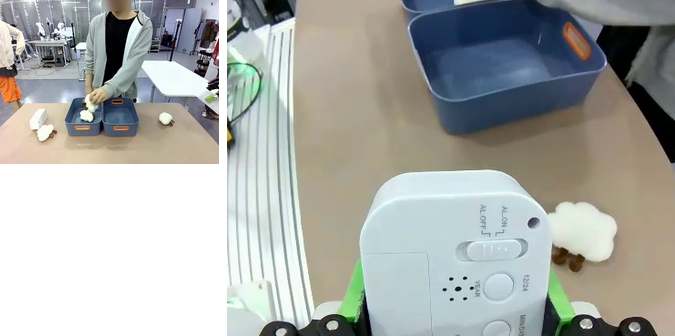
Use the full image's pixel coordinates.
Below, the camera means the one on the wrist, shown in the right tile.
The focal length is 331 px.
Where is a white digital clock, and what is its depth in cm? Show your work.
Pixel: (457, 278)
Edge pixels: (362, 280), (548, 281)
Apparent size = √((548 - 362)² + (281 - 280)²) = 186 px
Actual size ≈ 6.4 cm
Depth = focal length · actual size / apparent size = 331 · 6.4 / 186 = 11.4 cm
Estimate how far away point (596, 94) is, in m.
0.522
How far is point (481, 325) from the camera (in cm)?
11.1
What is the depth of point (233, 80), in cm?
84.1
